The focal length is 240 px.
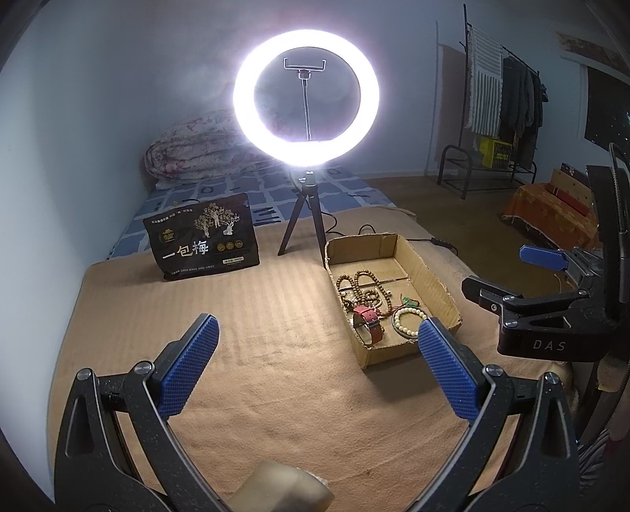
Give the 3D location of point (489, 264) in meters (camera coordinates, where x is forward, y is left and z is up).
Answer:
(1.015, -0.891, -0.078)

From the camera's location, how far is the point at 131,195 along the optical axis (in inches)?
31.84

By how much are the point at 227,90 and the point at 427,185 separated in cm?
171.3

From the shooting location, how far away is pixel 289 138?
0.413 m

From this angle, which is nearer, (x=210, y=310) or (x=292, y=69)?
(x=292, y=69)

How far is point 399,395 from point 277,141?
17.77 inches

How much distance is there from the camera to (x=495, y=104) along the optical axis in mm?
1374

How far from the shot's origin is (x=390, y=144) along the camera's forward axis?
1857mm

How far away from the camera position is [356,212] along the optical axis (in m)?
0.725

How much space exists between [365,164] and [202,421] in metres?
1.989

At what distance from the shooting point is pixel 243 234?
49.3 centimetres

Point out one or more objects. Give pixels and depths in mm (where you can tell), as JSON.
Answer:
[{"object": "red-strap watch", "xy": [367, 320], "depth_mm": 320}, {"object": "brown wooden bead necklace", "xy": [364, 291]}, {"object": "small tripod", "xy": [317, 217], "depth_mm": 495}, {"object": "black snack bag", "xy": [204, 242], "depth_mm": 478}, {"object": "pale bead bracelet", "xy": [409, 320]}, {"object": "shallow cardboard box", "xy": [432, 275], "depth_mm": 399}]

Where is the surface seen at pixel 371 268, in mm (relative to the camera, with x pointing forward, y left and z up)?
(499, -116, -41)

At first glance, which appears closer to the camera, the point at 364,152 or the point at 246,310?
the point at 246,310

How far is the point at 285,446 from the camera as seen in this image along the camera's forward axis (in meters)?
0.227

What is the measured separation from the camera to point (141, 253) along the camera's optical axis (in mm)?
556

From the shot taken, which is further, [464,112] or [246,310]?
[464,112]

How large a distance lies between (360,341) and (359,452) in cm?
15.2
